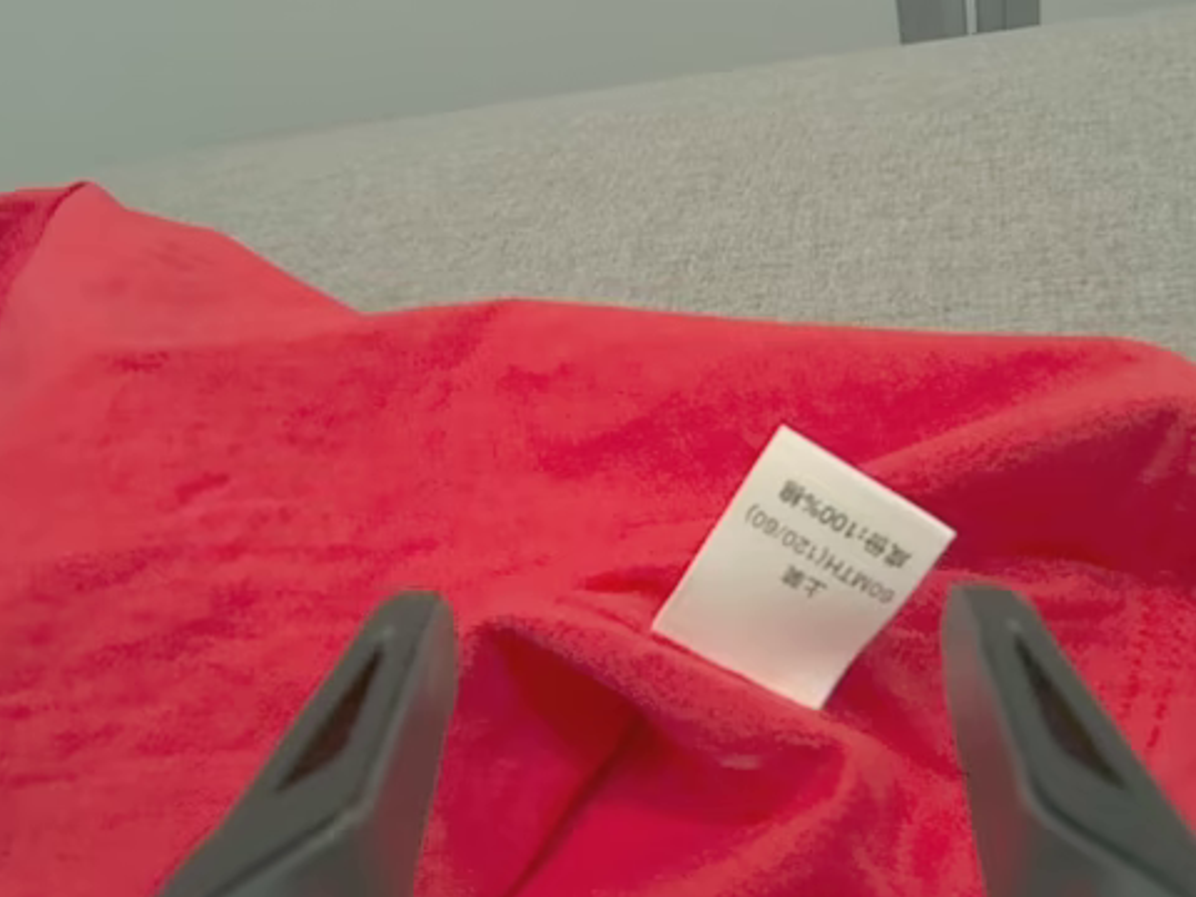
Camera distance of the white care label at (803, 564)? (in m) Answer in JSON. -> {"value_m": 0.157}
